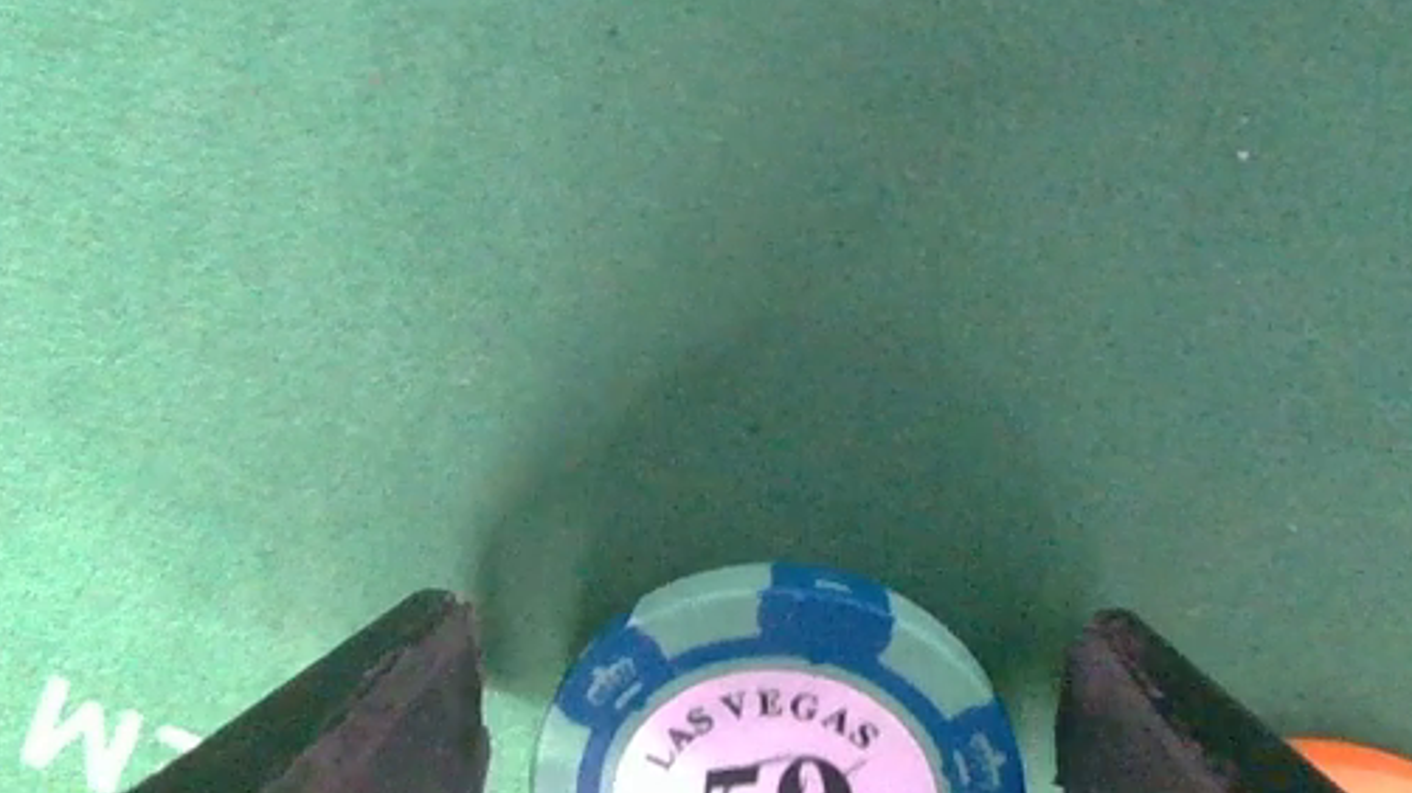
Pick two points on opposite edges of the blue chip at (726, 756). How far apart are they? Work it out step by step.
Actual size ~ 3.8 cm
Edges: (535, 756), (1016, 756)
Size in the image = 1016 - 535 = 481 px
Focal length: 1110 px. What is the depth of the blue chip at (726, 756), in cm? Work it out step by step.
Depth = focal length * actual size / size in the image = 1110 * 3.8 / 481 = 8.8 cm
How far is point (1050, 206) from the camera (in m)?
0.088
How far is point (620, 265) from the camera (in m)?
0.091
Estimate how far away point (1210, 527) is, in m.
0.094
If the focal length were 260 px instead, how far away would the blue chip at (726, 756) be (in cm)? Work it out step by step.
Depth = focal length * actual size / size in the image = 260 * 3.8 / 481 = 2.1 cm
